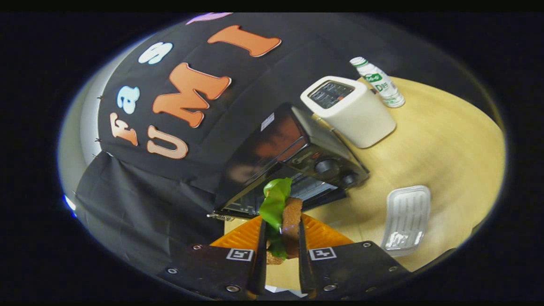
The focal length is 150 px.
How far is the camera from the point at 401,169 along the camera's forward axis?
21.8cm

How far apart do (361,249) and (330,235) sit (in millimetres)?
31

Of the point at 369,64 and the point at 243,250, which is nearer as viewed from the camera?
the point at 243,250

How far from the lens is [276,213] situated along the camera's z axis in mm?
120

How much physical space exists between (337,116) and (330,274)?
268 millimetres

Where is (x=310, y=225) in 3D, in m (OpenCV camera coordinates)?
(0.030, 0.065, 0.106)

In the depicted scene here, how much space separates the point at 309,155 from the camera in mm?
194

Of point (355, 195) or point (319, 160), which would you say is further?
point (355, 195)

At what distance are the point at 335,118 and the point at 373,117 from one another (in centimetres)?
8.5

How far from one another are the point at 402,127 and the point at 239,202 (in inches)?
20.47

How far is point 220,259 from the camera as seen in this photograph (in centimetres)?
5.9

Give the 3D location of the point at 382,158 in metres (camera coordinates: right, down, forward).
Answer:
(0.234, 0.009, 0.268)

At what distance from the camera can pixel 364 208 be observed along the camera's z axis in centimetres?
25.1

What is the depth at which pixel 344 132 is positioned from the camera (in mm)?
286

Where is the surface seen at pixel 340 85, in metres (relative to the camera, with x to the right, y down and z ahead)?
(0.146, -0.172, 0.284)

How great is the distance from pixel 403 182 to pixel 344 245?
0.790 ft

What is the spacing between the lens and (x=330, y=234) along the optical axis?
8.9cm

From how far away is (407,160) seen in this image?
212 mm

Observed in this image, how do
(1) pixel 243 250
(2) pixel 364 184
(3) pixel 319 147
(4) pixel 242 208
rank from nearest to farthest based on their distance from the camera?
(1) pixel 243 250 < (3) pixel 319 147 < (2) pixel 364 184 < (4) pixel 242 208

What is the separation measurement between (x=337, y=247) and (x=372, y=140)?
30.2 cm

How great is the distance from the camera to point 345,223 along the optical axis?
0.876 feet

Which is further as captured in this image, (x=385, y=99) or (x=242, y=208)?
(x=242, y=208)

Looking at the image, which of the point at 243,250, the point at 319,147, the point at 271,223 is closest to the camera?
the point at 243,250
